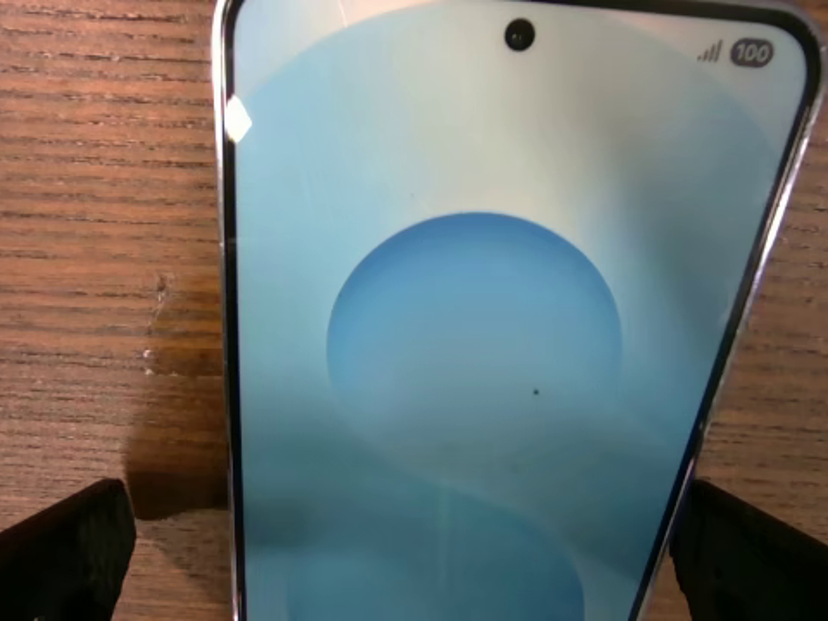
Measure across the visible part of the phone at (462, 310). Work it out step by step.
True size ~ 7.6 cm
Endpoints: (225, 310), (746, 310)
Size in the image = 746 - 225 = 521 px
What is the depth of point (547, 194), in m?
0.07
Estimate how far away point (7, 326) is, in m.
0.09
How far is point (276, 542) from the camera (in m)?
0.10
